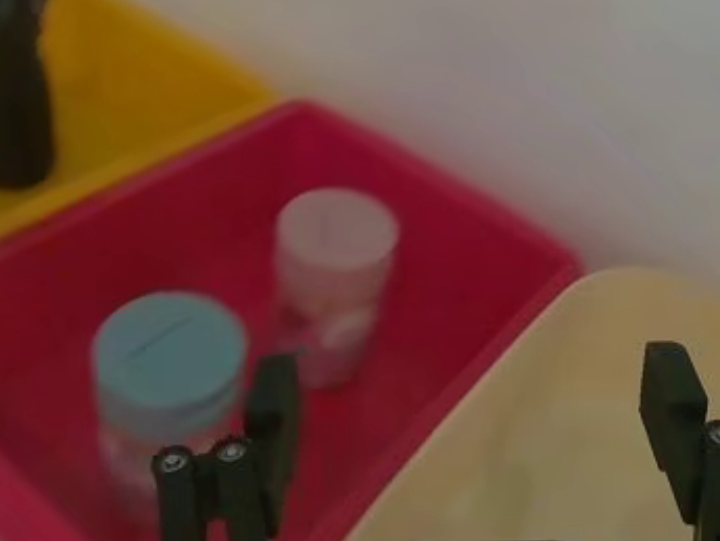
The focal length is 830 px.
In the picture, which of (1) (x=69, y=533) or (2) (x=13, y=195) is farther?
(2) (x=13, y=195)

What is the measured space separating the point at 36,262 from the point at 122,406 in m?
0.095

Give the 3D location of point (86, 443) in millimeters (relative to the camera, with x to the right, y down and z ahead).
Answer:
(-109, 69, 348)

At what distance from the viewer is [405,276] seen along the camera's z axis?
0.439 meters

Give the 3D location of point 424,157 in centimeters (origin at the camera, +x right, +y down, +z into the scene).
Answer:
(3.3, -5.8, 41.6)

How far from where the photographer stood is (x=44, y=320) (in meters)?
0.360

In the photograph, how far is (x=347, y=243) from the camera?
0.341 m

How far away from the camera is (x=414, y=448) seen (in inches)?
11.17

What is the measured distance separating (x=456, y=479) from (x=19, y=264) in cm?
19.1

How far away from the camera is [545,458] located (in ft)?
1.244

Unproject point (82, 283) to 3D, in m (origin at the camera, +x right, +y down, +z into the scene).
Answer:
(-0.119, 0.005, 0.367)

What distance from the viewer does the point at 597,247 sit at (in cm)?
42.2

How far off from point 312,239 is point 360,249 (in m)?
0.020

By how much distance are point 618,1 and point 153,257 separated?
0.803 feet

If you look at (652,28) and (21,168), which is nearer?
(652,28)

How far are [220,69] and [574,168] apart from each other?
194mm

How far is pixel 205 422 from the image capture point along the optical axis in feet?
0.931

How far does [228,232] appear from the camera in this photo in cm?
43.4

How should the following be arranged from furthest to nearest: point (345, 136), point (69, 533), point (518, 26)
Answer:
point (345, 136) → point (518, 26) → point (69, 533)

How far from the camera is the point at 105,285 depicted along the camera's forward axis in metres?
0.379

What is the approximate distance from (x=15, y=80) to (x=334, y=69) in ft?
0.547

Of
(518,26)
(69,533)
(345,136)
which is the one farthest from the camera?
(345,136)

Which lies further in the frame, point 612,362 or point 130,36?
point 130,36
